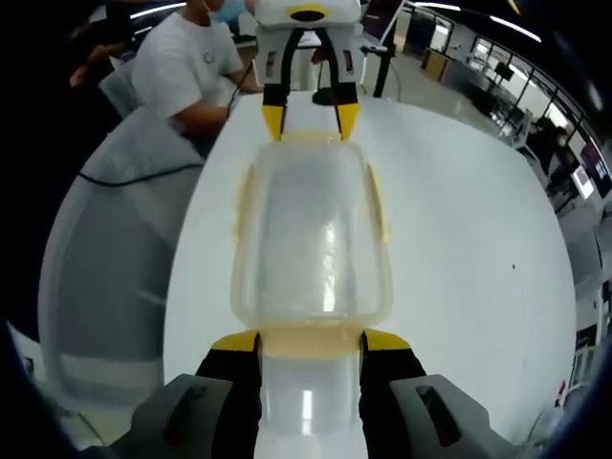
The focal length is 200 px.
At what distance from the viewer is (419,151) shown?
1.155ft

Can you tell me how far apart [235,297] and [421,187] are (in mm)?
330

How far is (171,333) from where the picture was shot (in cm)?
19.8

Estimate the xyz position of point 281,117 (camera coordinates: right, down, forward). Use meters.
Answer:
(-0.027, -0.116, 0.173)

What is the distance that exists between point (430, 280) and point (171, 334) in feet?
1.161

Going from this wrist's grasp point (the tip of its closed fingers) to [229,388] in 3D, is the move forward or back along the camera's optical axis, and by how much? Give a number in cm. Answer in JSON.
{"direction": "back", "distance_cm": 7.5}

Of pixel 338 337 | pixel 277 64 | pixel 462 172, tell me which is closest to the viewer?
pixel 338 337

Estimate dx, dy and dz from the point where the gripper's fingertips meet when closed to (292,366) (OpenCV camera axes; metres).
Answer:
(-0.030, 0.090, 0.063)

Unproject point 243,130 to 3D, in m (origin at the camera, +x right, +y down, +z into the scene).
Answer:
(-0.135, -0.218, 0.363)

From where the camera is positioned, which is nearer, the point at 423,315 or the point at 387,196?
the point at 423,315

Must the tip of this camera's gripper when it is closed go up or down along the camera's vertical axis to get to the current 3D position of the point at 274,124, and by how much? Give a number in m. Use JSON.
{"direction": "up", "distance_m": 0.166}

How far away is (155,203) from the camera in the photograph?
0.236m

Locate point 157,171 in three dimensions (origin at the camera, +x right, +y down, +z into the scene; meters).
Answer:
(-0.233, -0.098, 0.235)

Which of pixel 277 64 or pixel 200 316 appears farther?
pixel 200 316

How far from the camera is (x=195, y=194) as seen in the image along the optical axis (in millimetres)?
289

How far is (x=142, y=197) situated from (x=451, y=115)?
11.173 feet

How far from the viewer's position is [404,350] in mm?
78

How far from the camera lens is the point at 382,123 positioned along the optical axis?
0.390 m

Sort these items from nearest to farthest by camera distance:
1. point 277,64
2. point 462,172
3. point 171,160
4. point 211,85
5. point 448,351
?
point 277,64 < point 448,351 < point 171,160 < point 462,172 < point 211,85

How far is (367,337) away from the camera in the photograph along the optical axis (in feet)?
0.311

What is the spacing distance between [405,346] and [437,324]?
18.6 cm

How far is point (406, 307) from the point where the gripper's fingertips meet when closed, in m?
0.148

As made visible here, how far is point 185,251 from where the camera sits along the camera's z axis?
0.248 m

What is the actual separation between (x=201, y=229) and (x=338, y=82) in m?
0.252

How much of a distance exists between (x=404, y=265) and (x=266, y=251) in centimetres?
17.6

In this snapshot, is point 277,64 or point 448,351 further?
point 448,351

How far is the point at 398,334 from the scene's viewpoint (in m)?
0.206
